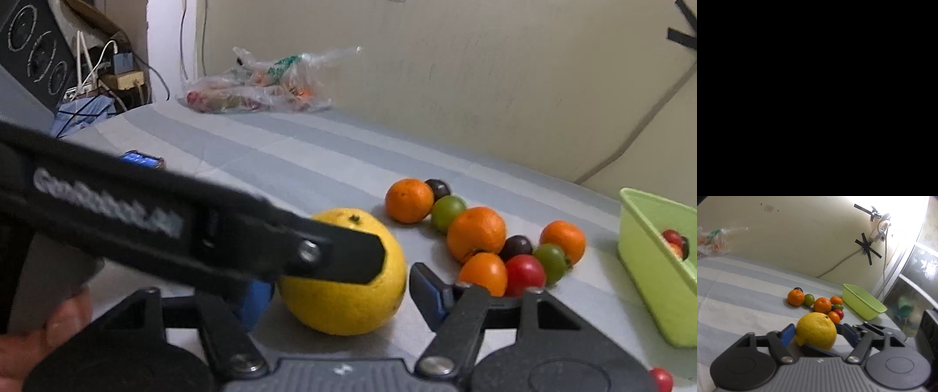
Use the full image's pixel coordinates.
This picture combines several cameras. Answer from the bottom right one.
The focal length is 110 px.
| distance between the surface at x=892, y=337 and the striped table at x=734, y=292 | 26.6 cm |
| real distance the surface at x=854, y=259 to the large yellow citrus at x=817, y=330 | 52.0 cm |
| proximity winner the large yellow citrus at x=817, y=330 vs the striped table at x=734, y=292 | the large yellow citrus |
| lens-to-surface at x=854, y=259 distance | 55.7 cm |
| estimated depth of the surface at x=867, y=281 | 67.6 cm |
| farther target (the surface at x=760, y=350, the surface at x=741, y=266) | the surface at x=741, y=266 |
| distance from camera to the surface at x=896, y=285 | 62.8 cm |
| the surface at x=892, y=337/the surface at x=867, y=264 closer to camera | the surface at x=892, y=337 |
